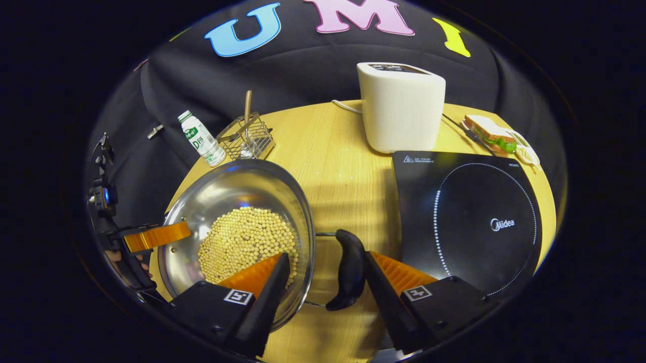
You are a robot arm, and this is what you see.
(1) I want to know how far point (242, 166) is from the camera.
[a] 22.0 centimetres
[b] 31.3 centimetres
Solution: a
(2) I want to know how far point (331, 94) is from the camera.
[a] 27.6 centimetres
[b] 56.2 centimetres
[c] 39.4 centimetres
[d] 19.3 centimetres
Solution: b
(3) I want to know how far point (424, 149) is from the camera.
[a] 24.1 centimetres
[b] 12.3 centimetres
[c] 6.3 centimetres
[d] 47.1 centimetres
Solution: a
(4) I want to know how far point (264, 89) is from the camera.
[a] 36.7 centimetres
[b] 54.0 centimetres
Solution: b
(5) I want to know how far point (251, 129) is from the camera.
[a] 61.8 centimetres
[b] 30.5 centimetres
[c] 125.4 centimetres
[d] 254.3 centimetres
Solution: b
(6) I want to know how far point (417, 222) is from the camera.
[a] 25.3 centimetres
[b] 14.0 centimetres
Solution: b
